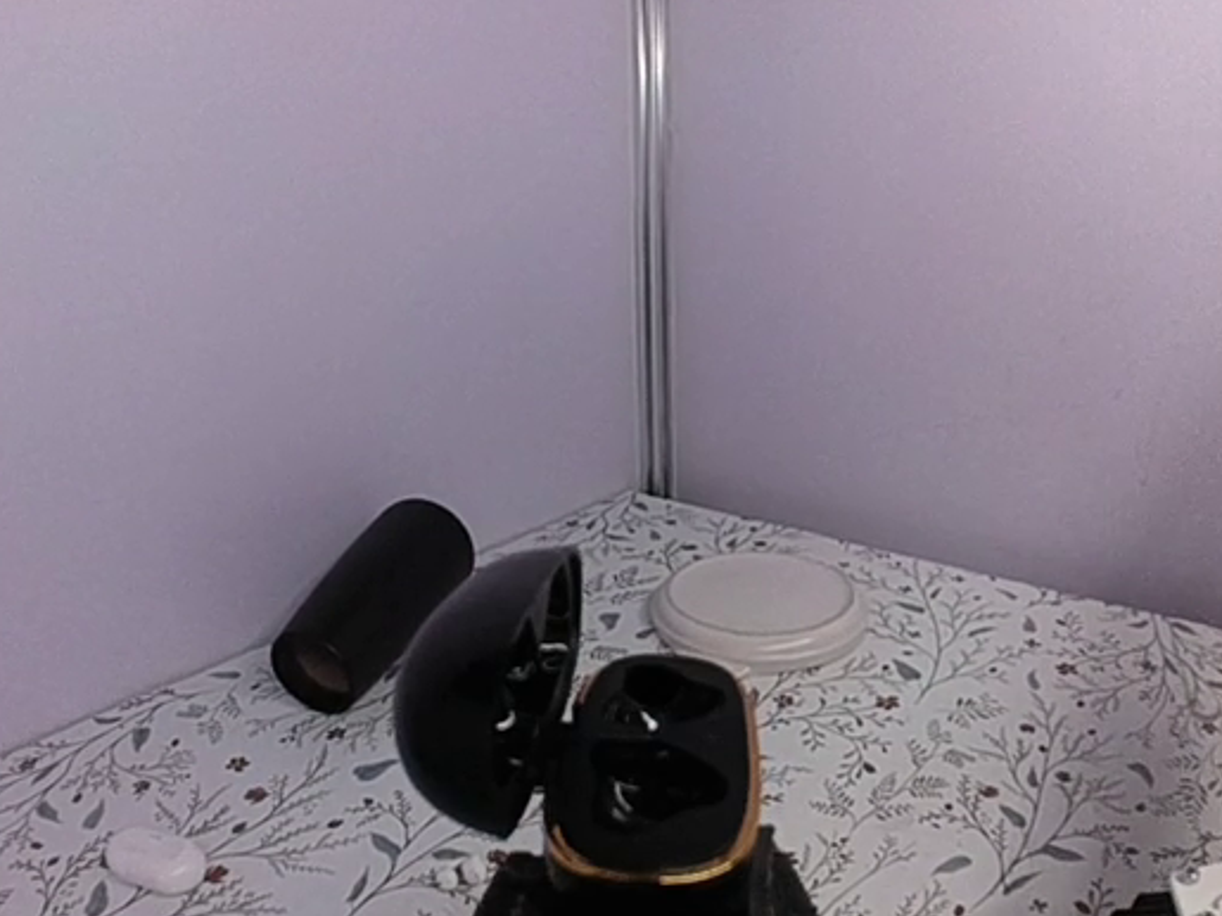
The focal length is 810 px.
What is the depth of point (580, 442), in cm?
92.7
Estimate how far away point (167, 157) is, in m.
0.496
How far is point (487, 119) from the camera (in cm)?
72.8
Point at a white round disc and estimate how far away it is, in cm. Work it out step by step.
Position in the image: (760, 611)
Opposite edges: (651, 613), (864, 613)
Size in the image = 864 - 651 = 213 px
Real size ≈ 17.5 cm
Distance = focal length · real size / size in the image = 810 · 17.5 / 213 = 66.5 cm
